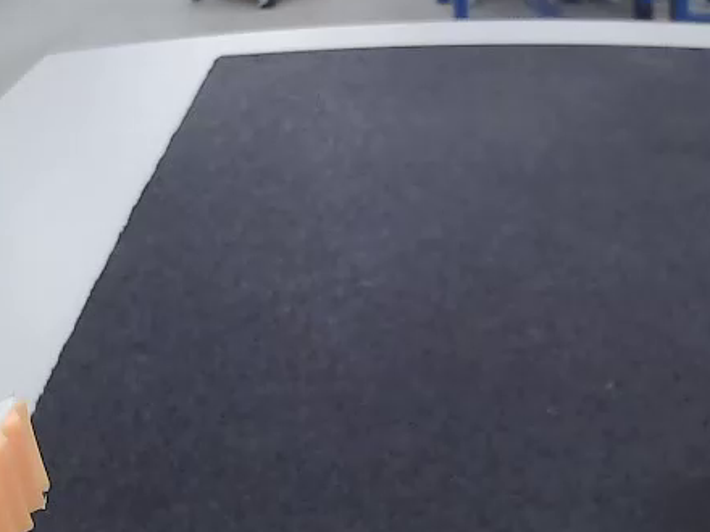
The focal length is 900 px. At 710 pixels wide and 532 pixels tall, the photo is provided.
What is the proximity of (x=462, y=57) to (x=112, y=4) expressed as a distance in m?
3.540

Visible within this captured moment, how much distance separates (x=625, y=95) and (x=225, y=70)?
368mm

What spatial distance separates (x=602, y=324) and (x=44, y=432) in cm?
28.1

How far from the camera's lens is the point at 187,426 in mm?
393

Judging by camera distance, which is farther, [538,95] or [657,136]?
[538,95]

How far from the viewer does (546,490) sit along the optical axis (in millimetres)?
344

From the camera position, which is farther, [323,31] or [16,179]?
[323,31]

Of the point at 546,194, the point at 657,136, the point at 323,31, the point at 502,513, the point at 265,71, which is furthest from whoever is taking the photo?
the point at 323,31

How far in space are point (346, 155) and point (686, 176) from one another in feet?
0.791

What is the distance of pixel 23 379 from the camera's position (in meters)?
0.430

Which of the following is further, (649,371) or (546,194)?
(546,194)

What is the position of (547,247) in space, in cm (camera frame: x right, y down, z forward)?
(11.1, -1.1, 50.6)

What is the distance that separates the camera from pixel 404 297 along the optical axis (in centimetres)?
47.1

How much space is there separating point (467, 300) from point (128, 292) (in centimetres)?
19.0

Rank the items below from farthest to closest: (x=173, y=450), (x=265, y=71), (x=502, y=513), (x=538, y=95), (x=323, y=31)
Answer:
(x=323, y=31)
(x=265, y=71)
(x=538, y=95)
(x=173, y=450)
(x=502, y=513)

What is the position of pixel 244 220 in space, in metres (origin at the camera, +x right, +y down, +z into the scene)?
(-0.069, -0.029, 0.557)

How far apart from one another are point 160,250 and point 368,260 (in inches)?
5.09

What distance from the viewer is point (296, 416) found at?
1.295 ft

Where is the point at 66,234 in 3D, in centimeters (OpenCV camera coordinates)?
(-19.1, -2.1, 56.2)

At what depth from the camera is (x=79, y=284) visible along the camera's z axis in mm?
505

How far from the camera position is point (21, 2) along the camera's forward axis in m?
4.285

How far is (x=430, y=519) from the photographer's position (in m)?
0.336

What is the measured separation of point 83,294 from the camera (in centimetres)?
49.6
